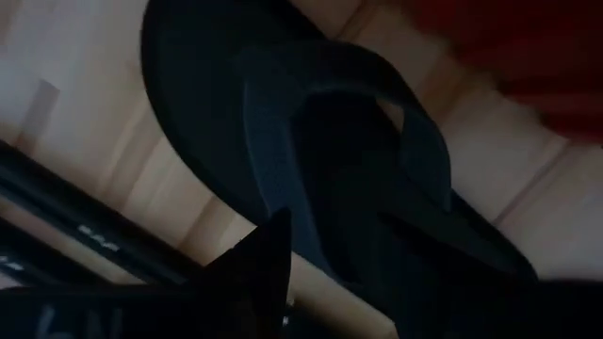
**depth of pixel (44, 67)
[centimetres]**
~18.4 cm

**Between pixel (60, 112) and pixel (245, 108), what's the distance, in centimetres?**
~11.9 cm

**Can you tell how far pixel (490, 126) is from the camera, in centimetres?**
~17.7 cm

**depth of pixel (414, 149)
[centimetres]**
~17.5 cm

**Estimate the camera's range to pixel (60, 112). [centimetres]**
~19.0 cm

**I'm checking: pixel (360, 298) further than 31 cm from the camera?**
No

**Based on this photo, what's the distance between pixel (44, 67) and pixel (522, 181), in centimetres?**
~29.9 cm

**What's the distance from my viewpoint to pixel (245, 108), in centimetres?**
~18.1 cm

